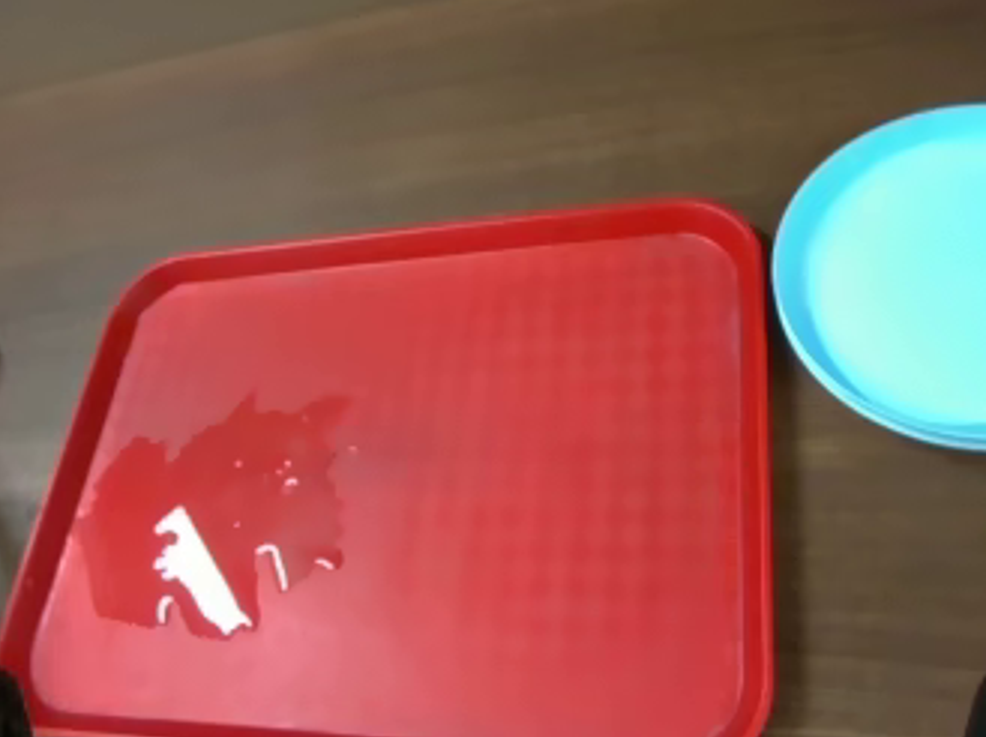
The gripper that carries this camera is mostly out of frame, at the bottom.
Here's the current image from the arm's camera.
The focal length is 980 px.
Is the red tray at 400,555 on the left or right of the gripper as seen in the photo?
left
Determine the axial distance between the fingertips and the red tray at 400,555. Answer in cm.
33.3 cm
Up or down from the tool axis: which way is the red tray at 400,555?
down
